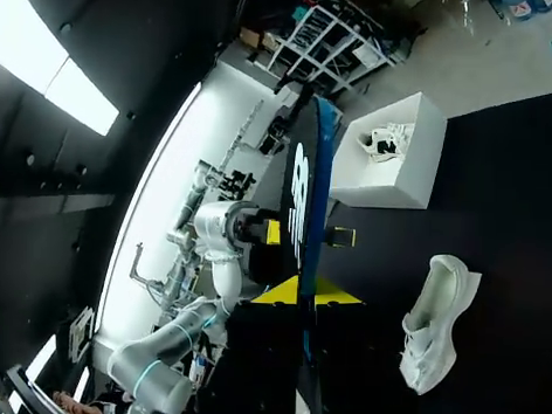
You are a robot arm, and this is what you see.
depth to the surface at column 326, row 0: 2.29 m
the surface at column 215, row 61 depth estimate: 4.33 m
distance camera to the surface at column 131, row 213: 4.16 m
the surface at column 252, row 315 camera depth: 0.08 m
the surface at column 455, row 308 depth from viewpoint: 0.32 m
